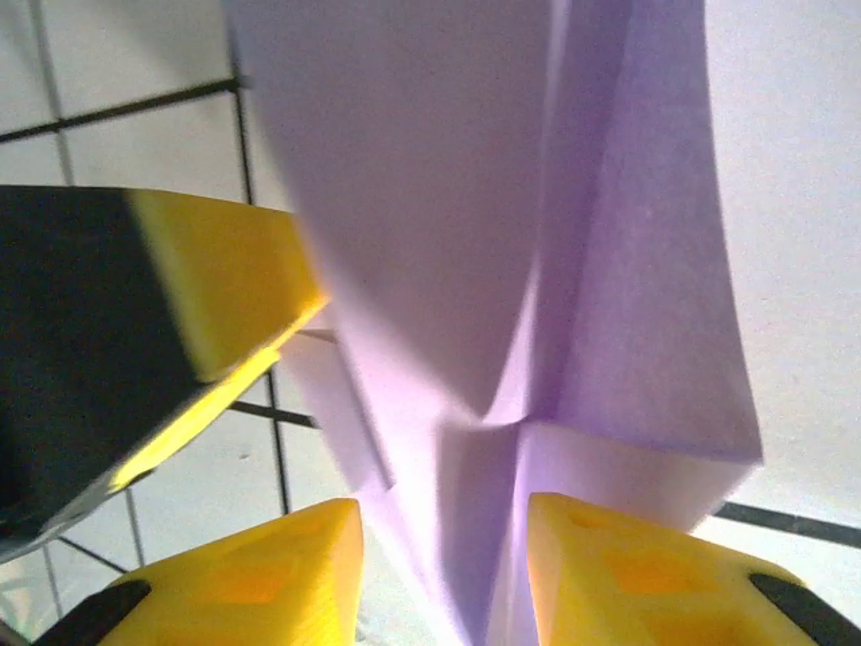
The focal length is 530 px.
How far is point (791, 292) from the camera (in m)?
0.094
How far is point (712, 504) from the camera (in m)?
0.108
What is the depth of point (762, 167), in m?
0.092
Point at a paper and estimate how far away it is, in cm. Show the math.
Pixel: (498, 164)
Opposite edges: (335, 329), (728, 277)
Size in the image = √((728 − 335)² + (329 − 277)²) = 396 px
True size ≈ 9.5 cm
Distance from the camera = focal length × true size / size in the image = 530 × 9.5 / 396 = 12.7 cm
